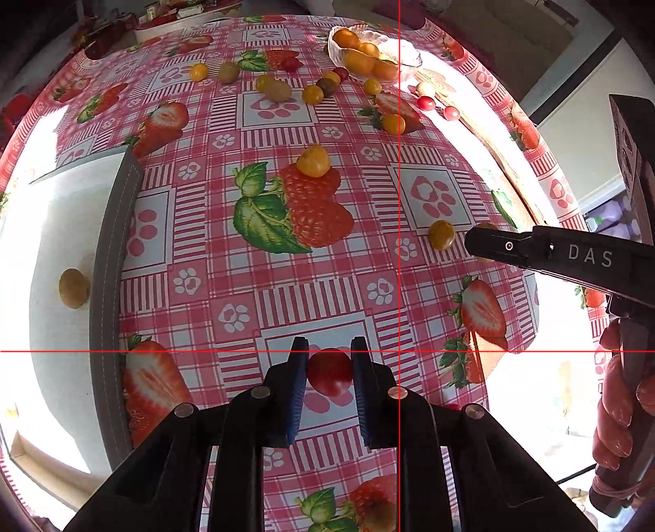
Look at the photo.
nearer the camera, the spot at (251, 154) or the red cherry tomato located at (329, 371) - the red cherry tomato located at (329, 371)
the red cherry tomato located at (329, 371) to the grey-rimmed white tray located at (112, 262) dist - 15 centimetres
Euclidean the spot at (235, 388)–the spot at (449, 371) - 15 centimetres
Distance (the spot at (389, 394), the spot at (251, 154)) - 19 centimetres
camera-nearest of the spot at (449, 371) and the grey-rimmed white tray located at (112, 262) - the grey-rimmed white tray located at (112, 262)
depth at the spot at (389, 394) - 8 centimetres
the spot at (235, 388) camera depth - 13 centimetres
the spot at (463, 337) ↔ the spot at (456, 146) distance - 21 centimetres
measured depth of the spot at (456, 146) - 24 centimetres
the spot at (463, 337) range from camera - 17 centimetres
